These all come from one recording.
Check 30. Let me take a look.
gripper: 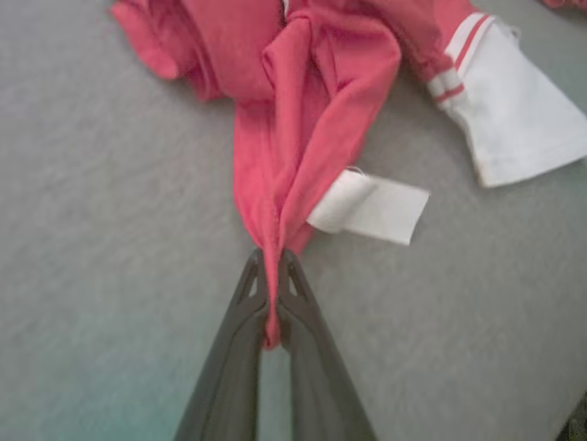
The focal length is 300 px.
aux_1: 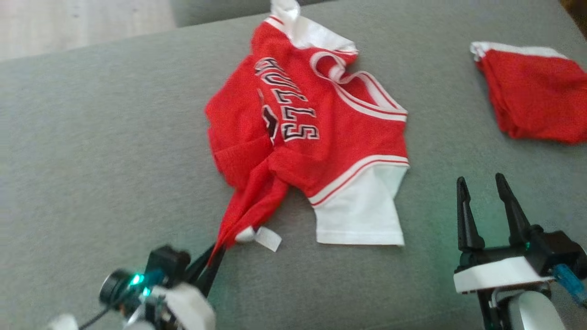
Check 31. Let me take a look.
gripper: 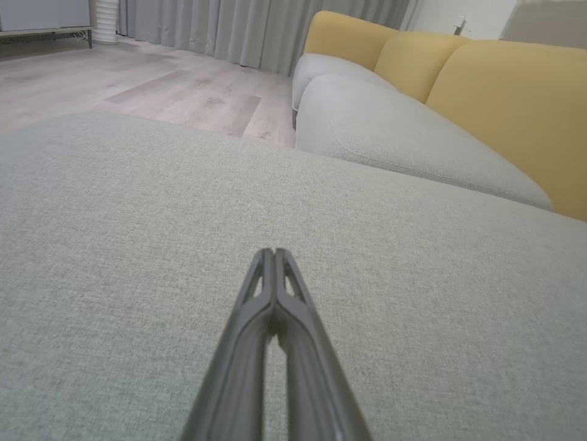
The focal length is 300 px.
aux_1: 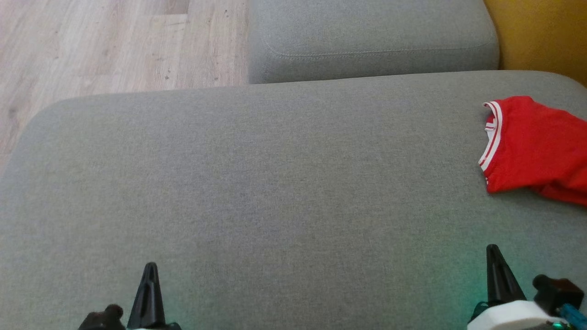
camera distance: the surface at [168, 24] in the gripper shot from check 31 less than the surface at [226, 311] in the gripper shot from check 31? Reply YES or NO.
NO
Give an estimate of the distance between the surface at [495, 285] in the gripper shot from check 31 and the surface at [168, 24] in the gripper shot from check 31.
3.819 m
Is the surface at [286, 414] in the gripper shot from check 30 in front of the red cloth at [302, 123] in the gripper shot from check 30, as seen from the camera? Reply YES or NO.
YES
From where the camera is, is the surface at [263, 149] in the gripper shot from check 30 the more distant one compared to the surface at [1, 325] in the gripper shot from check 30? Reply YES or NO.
YES
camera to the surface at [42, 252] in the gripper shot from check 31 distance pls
0.169 m
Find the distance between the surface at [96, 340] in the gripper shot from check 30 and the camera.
0.092 m
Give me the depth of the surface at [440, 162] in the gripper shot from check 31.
0.685 m
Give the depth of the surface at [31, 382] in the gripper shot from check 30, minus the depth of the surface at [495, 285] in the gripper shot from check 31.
-0.174 m
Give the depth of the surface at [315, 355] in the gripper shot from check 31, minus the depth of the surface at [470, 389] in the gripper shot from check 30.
-0.060 m
